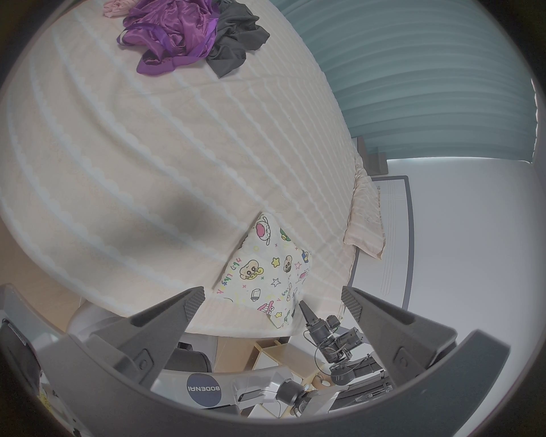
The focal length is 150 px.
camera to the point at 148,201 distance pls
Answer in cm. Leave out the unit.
18.3
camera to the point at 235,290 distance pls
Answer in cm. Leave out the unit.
26.9
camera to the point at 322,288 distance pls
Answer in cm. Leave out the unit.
63.6
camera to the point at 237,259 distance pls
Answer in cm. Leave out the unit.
27.7
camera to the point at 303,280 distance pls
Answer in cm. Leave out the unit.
43.8
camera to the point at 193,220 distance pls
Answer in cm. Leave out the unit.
23.8
